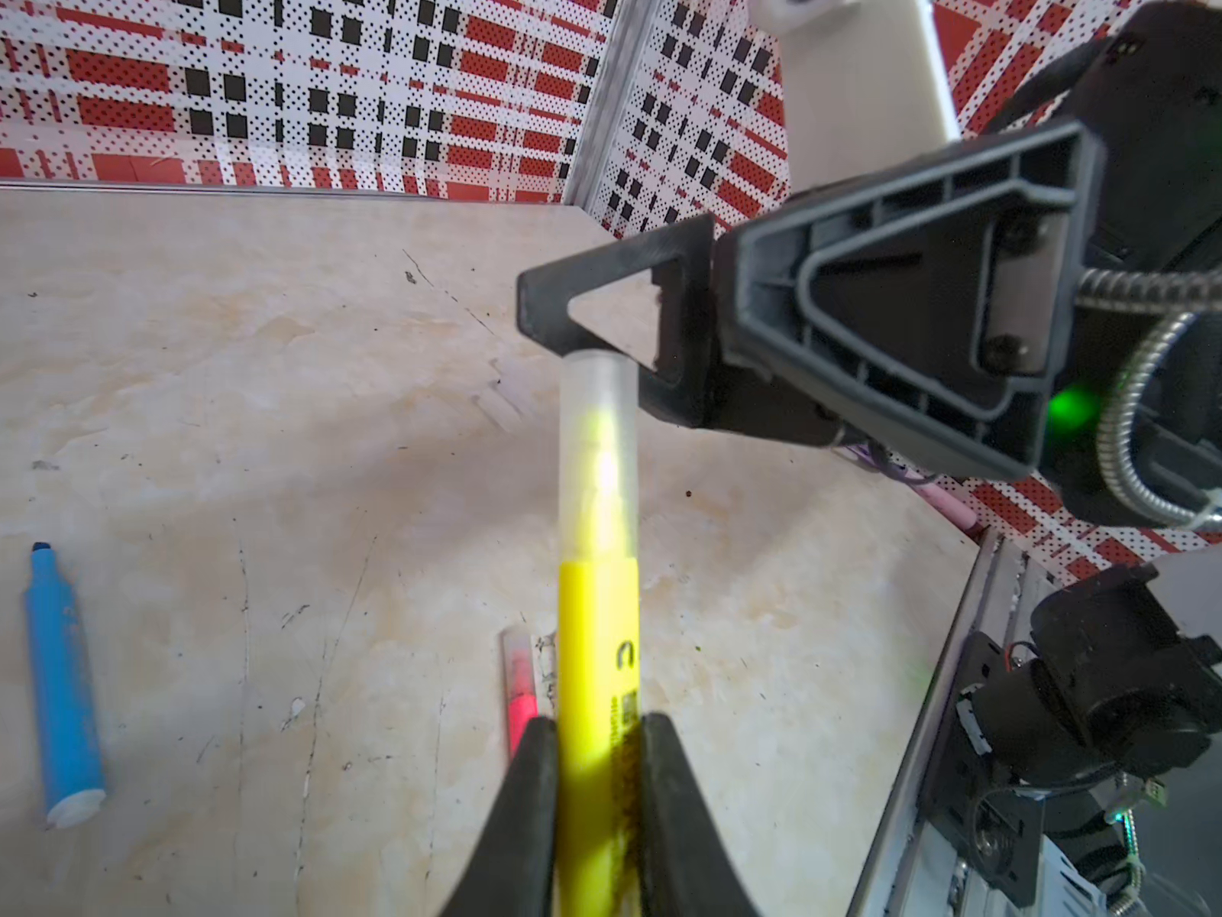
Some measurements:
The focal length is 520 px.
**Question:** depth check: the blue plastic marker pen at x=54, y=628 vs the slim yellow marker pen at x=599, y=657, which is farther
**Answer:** The blue plastic marker pen

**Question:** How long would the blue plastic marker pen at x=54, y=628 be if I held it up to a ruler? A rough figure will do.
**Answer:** 12 cm

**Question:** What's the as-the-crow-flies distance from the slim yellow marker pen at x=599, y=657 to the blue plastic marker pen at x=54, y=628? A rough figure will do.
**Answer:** 26 cm

